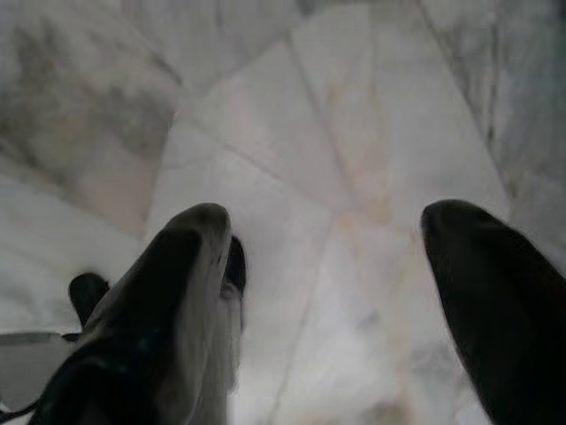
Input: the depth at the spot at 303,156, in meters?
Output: Somewhere near 0.654 meters.
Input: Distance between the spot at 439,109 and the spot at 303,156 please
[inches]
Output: The distance is about 10.4 inches.
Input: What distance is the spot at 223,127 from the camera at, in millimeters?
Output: 645 millimeters, roughly.
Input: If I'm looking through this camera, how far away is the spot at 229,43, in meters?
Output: 0.634 meters from the camera.
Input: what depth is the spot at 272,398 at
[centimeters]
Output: Roughly 70.5 centimeters from the viewpoint.
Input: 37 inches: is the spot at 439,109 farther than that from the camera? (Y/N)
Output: N
